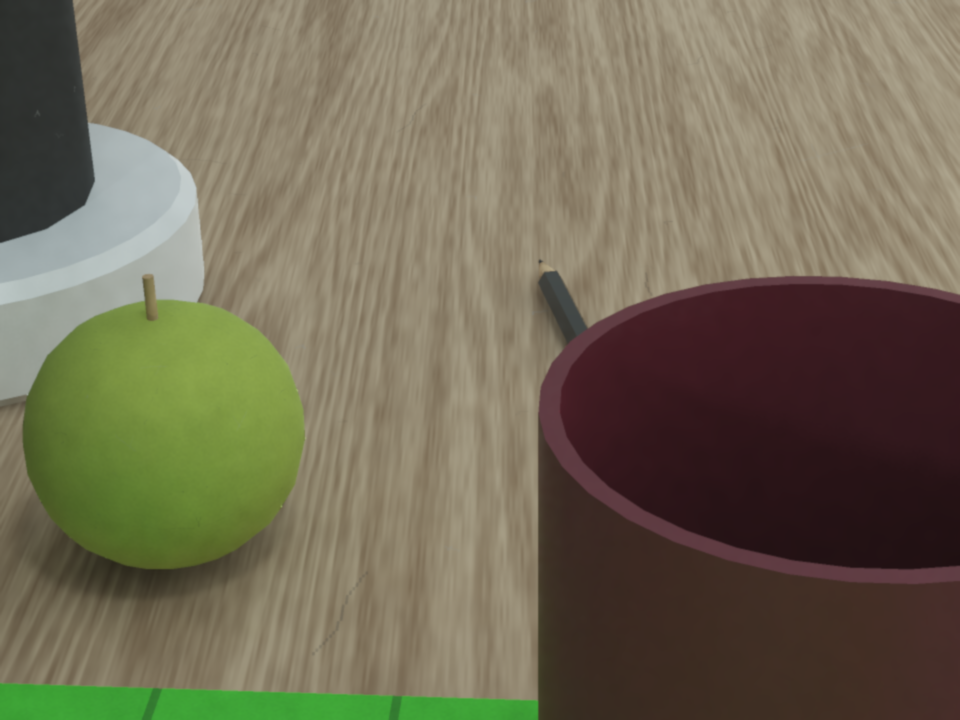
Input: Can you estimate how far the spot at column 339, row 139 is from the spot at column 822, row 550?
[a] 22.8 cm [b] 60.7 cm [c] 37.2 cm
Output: c
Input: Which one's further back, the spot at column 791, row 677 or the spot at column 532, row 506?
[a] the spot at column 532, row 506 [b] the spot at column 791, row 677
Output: a
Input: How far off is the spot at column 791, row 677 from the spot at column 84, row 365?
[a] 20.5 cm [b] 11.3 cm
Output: a
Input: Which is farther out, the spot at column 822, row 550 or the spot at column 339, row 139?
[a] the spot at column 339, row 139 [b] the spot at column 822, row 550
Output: a
